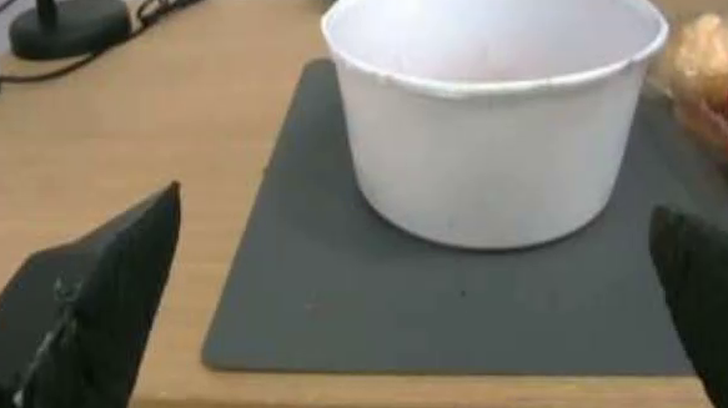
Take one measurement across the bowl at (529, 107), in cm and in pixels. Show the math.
Physical size ≈ 18.1 cm
Endpoints: (342, 107), (636, 107)
Apparent size = 636 - 342 = 294 px
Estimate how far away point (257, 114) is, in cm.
57.2
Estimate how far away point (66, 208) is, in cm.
46.2
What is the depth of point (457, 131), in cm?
34.1
